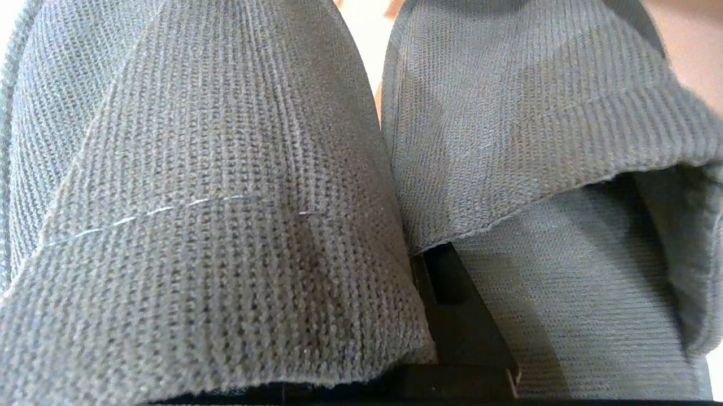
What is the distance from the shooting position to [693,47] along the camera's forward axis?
28.1cm

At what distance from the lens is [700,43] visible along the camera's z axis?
0.28 meters
